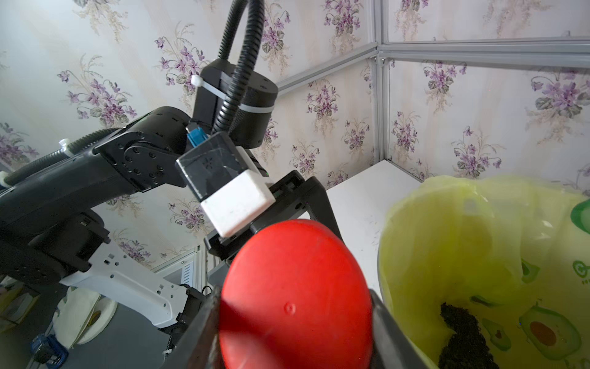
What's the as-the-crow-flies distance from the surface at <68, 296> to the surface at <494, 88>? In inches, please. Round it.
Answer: Estimated: 52 inches.
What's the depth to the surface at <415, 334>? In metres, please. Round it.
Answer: The depth is 0.33 metres.
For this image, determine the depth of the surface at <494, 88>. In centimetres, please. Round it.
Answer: Estimated at 45 centimetres.
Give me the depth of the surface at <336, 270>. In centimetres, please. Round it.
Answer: I'd estimate 8 centimetres.
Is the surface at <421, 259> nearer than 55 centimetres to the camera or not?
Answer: Yes
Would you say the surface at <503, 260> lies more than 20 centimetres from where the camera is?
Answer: Yes
